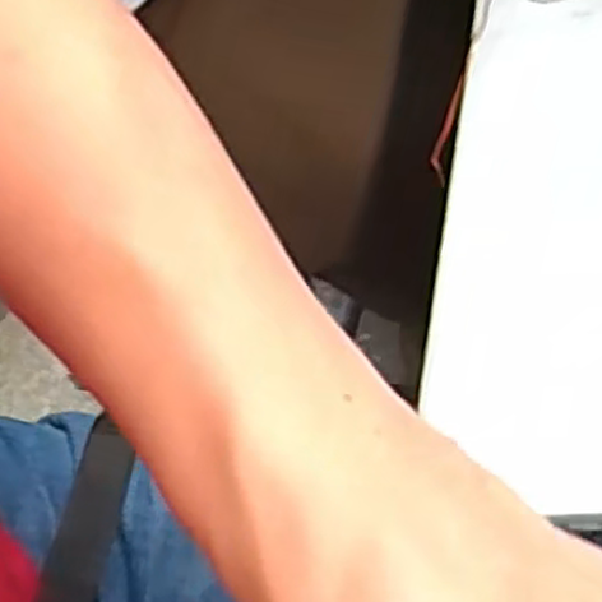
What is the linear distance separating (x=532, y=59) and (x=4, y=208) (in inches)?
9.80

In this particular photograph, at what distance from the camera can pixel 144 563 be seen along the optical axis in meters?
0.466

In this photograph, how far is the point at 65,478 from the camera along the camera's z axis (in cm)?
48.3

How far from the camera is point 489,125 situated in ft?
1.506

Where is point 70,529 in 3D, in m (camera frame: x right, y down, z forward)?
(-0.108, 0.108, 0.474)

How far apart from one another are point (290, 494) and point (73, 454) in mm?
315

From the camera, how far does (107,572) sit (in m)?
0.463

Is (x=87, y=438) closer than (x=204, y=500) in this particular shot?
No

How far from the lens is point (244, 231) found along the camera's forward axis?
254mm

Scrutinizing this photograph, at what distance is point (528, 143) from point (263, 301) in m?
0.260

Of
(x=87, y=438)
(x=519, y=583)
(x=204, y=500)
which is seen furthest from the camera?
(x=87, y=438)

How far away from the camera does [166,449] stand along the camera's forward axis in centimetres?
23.0

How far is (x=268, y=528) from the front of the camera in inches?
8.11

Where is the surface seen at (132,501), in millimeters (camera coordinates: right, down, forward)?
(-81, 97, 483)

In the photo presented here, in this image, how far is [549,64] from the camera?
1.400 ft

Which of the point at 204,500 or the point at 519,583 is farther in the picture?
the point at 204,500

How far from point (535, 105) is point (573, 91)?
1.7 centimetres

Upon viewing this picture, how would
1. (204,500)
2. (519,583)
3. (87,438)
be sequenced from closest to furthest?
(519,583)
(204,500)
(87,438)

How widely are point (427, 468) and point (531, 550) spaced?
0.027m

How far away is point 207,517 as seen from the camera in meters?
0.220

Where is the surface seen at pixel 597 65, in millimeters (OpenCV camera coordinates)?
(122, -96, 425)

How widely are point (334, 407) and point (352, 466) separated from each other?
0.71 inches
